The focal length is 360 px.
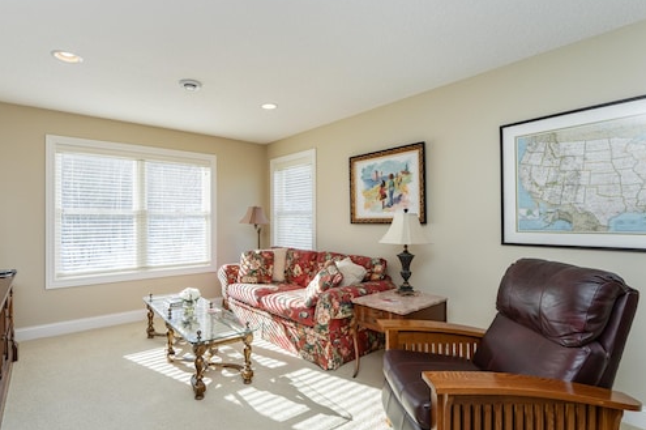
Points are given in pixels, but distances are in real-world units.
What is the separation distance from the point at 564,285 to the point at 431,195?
167cm

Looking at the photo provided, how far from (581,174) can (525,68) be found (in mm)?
883

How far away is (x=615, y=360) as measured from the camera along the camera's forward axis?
5.57ft

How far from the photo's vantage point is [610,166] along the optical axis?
2464mm

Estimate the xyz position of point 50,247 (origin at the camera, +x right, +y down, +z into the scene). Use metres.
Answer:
(-2.87, 0.34, 3.55)

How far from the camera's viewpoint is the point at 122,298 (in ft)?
13.3

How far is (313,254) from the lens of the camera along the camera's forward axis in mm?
4247

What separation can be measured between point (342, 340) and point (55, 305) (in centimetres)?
303

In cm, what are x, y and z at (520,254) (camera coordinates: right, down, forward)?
(145, 29, 286)

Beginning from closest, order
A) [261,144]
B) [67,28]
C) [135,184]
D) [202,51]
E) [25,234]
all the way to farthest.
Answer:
[67,28]
[202,51]
[25,234]
[135,184]
[261,144]

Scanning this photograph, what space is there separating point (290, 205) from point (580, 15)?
11.6 ft

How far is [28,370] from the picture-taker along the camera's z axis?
2.76 metres

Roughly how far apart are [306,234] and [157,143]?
2.21 m

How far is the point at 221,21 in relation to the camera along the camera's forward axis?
2079 mm

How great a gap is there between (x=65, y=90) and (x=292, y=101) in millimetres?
2075

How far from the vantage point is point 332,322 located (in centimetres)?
297

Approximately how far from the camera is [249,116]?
3997mm

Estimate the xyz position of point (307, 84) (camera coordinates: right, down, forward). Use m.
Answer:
(-0.15, -1.14, 3.13)

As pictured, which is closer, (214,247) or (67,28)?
(67,28)

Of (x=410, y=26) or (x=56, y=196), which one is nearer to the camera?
(x=410, y=26)

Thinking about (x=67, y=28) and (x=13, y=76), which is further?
(x=13, y=76)

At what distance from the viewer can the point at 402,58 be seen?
2.71m

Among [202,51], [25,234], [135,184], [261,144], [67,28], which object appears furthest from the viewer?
[261,144]
